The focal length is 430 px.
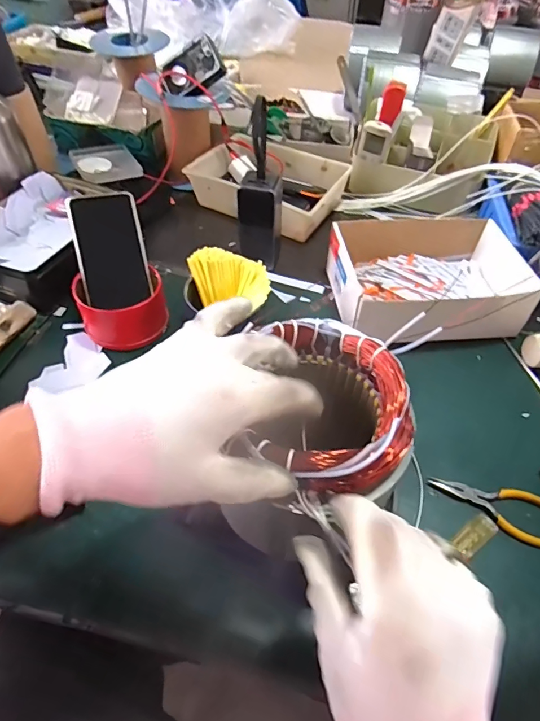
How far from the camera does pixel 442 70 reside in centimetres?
84.0

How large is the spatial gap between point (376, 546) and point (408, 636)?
1.48 inches

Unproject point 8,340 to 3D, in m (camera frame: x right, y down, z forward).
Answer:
(-0.315, -0.023, 0.537)

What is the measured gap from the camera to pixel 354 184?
2.580ft

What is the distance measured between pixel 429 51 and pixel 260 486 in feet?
3.167

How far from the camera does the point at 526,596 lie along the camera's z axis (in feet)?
1.214

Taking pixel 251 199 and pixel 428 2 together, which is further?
pixel 428 2

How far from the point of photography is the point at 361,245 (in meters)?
0.637

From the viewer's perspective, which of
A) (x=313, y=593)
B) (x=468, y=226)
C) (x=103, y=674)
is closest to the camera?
(x=313, y=593)

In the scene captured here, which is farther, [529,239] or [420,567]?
[529,239]

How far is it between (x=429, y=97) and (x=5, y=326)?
0.801m

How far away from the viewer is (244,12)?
122.1cm

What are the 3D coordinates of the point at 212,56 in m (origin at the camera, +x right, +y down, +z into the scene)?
(-0.091, -0.486, 0.716)

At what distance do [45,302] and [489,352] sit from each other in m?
0.585

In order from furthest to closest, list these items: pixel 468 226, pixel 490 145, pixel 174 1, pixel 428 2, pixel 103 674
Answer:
pixel 174 1
pixel 428 2
pixel 490 145
pixel 468 226
pixel 103 674

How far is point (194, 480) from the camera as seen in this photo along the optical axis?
0.768 feet

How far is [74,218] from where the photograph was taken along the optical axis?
54.2 cm

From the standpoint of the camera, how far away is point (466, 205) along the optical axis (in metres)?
0.695

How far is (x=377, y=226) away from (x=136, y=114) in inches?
20.78

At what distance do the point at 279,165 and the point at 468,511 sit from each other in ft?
2.124

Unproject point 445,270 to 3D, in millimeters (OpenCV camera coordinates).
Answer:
(262, -133, 633)

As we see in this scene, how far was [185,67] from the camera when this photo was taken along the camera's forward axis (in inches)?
28.00
